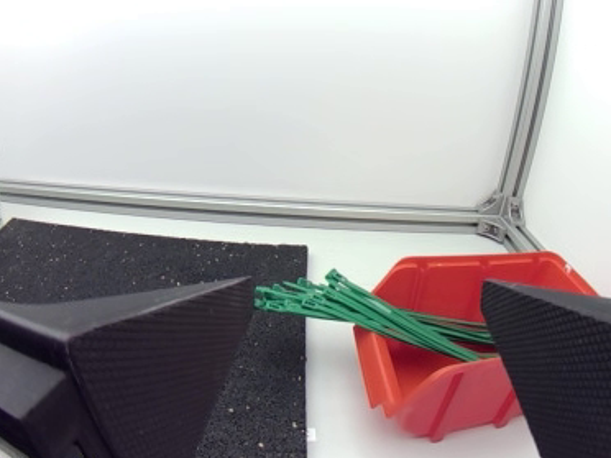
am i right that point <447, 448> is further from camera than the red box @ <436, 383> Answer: yes
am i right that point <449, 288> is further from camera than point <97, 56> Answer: no
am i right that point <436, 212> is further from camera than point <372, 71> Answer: yes
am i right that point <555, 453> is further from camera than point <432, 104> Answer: no
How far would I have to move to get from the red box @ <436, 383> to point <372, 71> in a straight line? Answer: 49.0cm
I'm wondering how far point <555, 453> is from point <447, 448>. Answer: 29.1cm
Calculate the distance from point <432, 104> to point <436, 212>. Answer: 19.7cm
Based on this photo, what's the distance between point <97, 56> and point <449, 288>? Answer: 68.3cm
